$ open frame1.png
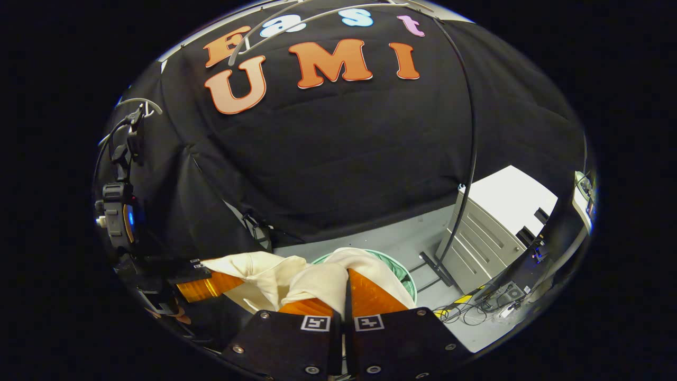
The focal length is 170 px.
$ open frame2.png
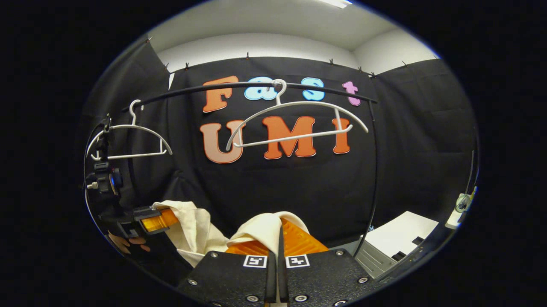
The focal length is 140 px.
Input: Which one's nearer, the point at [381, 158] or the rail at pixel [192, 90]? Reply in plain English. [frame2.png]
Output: The rail at pixel [192, 90] is the nearer one.
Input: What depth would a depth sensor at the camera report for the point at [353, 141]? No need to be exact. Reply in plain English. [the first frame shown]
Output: I'd estimate 765 millimetres.
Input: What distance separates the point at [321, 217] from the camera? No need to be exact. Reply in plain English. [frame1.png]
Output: 1003 millimetres, roughly.
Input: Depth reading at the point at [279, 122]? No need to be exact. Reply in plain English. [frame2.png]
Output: I'd say 959 millimetres.
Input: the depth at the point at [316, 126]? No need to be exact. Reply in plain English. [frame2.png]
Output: That's 1002 millimetres.
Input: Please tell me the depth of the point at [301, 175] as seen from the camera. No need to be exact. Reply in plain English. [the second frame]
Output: The depth is 938 millimetres.
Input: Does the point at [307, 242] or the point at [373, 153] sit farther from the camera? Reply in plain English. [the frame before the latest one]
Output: The farther one is the point at [307, 242].
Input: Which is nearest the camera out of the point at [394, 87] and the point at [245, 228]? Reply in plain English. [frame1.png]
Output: Closer: the point at [394, 87]
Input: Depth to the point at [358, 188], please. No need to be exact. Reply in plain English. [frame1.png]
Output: 911 millimetres from the camera.
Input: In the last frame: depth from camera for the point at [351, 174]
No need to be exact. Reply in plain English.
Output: The camera is 994 millimetres from the point at [351, 174].
